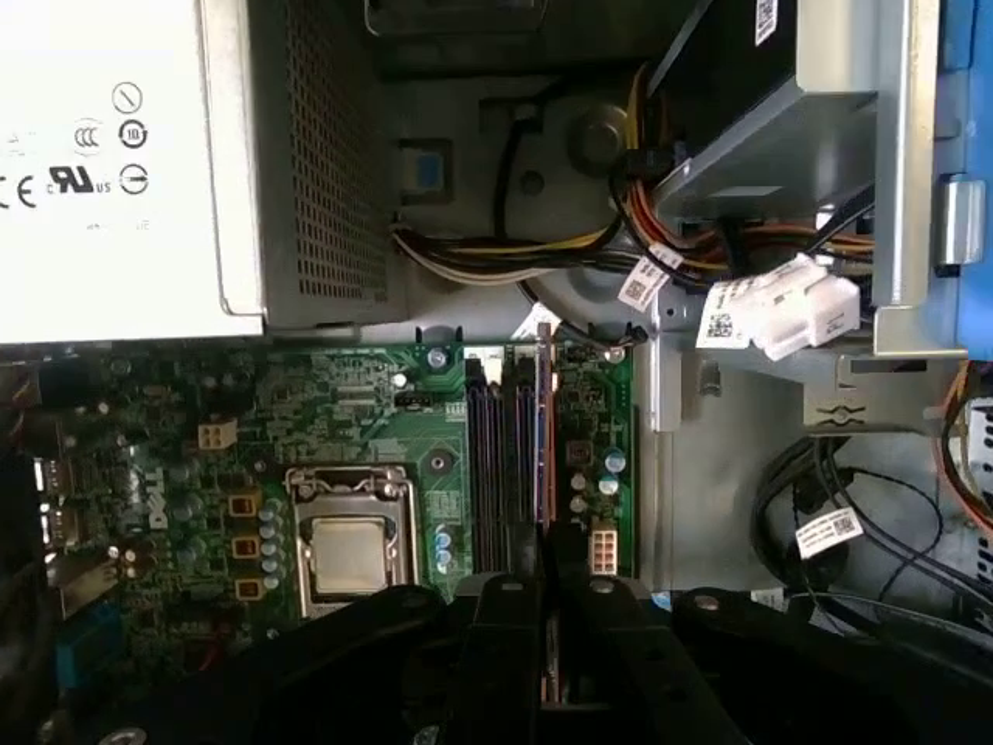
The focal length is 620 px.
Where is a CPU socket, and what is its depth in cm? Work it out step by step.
Pixel: (352, 511)
Endpoints: (297, 543), (415, 527)
Apparent size = √((415 - 297)² + (543 - 527)²) = 119 px
Real size ≈ 5.0 cm
Distance = focal length × real size / apparent size = 620 × 5.0 / 119 = 26.1 cm
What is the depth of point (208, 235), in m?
0.106
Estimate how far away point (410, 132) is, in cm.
25.0
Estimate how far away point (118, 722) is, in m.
0.075
